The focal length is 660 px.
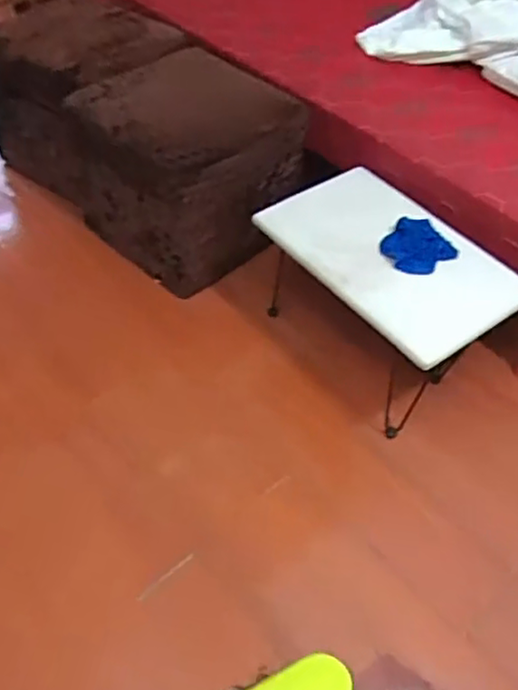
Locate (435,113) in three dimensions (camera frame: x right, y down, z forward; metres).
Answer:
(0.384, -0.505, 1.440)

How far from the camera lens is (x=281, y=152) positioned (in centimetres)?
149.4

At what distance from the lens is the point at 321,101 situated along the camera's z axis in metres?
1.45

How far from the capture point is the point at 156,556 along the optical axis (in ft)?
4.07

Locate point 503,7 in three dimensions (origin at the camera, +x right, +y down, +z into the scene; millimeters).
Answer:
(521, -718, 1404)

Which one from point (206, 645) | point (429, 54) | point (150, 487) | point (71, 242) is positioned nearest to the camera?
point (206, 645)

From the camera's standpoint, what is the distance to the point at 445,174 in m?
1.32

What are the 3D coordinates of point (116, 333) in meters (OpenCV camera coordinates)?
(-0.333, -0.027, 1.531)

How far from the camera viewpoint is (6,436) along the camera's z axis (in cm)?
135.5

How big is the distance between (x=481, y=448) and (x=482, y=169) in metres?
0.56

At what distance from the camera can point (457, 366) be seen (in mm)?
1438

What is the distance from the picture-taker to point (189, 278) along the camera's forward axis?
153.7cm

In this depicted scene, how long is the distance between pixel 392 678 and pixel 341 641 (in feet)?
0.35

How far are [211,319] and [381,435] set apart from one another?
1.545ft

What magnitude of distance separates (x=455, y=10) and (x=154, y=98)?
0.71m

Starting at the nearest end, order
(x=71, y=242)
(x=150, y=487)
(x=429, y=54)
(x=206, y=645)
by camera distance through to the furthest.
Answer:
(x=206, y=645)
(x=150, y=487)
(x=429, y=54)
(x=71, y=242)

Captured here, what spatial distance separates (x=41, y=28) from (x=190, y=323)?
805 millimetres

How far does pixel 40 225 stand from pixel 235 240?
0.53 metres

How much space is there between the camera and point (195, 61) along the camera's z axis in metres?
1.46

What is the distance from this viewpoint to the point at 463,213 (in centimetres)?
132.2

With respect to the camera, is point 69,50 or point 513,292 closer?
point 513,292

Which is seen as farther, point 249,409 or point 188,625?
point 249,409
